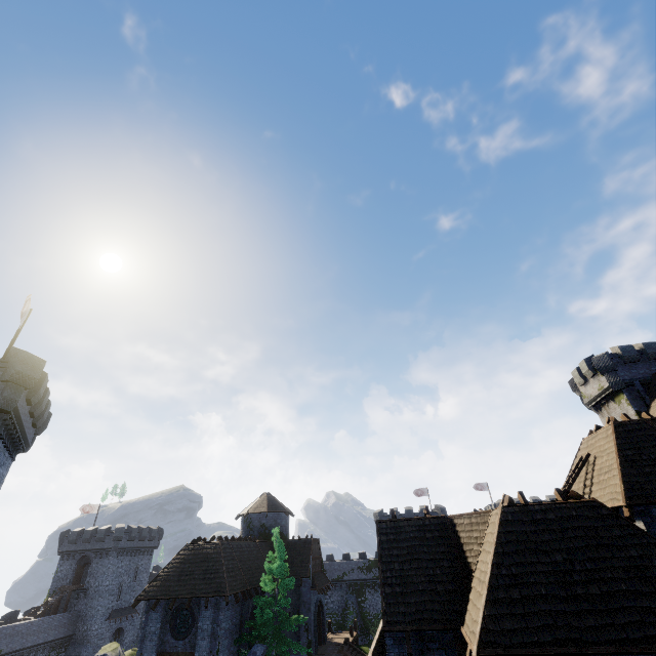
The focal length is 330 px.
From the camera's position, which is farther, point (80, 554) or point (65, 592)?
point (80, 554)

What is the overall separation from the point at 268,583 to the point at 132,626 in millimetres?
47679

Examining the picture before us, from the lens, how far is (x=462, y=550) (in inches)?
488

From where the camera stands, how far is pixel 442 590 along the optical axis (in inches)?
453

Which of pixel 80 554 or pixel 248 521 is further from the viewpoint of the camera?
pixel 80 554

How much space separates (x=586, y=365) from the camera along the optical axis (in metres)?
35.6

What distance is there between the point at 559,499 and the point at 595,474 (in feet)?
14.9

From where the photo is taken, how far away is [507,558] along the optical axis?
9.78 metres

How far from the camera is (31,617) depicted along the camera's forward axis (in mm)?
42906

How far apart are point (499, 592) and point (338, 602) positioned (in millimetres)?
57966

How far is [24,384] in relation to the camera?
18.5 m

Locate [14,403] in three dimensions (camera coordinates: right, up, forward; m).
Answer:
(-17.24, -4.15, 18.06)

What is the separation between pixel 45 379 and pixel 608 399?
163ft

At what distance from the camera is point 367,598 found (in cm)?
5284

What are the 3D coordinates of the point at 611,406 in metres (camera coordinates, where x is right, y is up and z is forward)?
(29.68, -8.21, 34.34)

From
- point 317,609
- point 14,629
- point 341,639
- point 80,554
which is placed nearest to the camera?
point 317,609

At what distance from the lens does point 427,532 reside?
1339cm

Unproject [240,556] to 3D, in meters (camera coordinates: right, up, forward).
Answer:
(-7.34, -19.09, 27.45)

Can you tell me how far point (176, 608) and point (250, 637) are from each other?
561 cm

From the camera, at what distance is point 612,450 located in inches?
530

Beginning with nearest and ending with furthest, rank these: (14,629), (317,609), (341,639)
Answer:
(317,609) < (341,639) < (14,629)

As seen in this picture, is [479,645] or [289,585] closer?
[479,645]

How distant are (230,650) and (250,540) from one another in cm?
958
